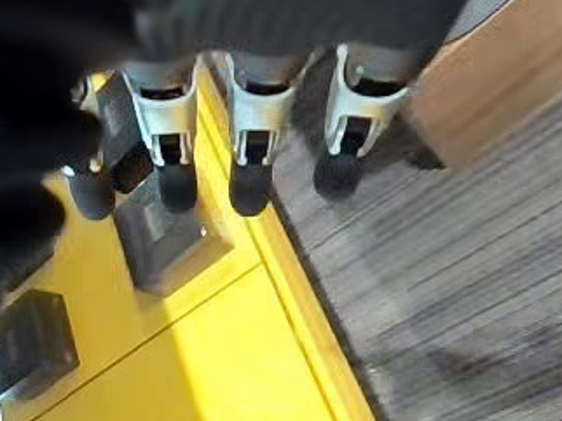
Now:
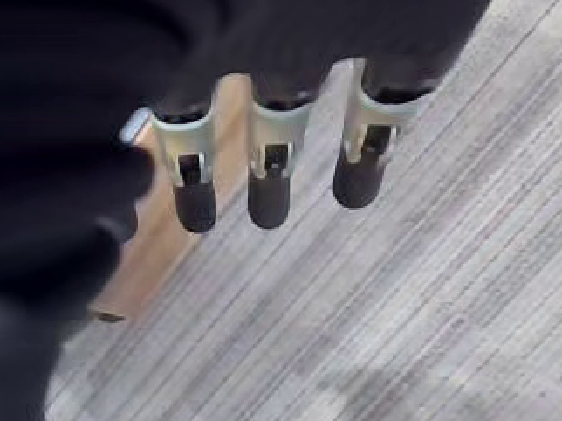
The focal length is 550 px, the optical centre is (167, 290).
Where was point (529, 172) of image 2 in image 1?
out of view
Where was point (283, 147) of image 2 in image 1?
moved
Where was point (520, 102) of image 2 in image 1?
out of view
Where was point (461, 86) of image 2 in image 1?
out of view
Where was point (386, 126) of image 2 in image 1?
on the gripper
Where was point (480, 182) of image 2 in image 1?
out of view
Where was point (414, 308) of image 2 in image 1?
out of view
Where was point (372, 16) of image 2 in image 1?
on the gripper
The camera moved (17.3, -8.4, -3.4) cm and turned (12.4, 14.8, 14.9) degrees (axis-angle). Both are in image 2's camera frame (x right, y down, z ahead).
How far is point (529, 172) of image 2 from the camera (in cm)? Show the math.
In image 1: out of view, so can't triangulate
Depth: about 53.9 cm
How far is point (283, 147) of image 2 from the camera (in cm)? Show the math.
In image 1: it moved, so can't triangulate
Depth: about 17.7 cm
